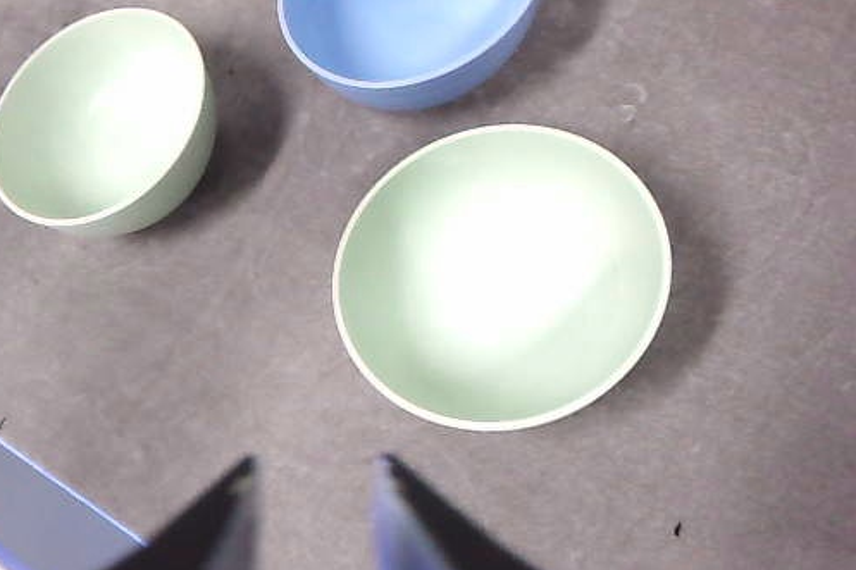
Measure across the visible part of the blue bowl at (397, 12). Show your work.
Actual span ~ 12.9 cm
Edge pixels: (278, 12), (534, 12)
Apparent span = 534 - 278 = 256 px
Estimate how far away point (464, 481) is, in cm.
35.1
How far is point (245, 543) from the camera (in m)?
0.113
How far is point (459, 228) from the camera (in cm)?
37.8
